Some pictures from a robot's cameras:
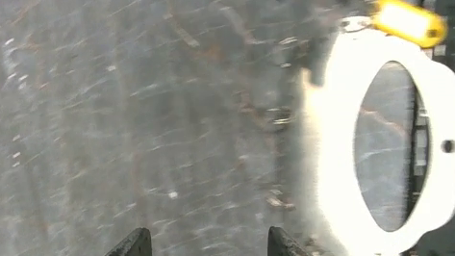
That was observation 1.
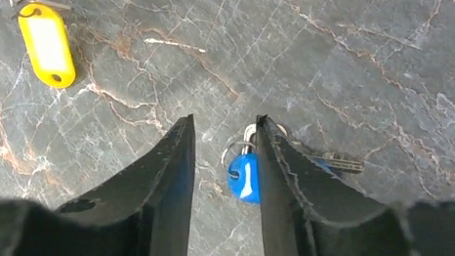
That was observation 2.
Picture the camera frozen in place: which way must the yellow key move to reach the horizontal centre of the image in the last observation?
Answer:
Right
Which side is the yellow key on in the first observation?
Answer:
Right
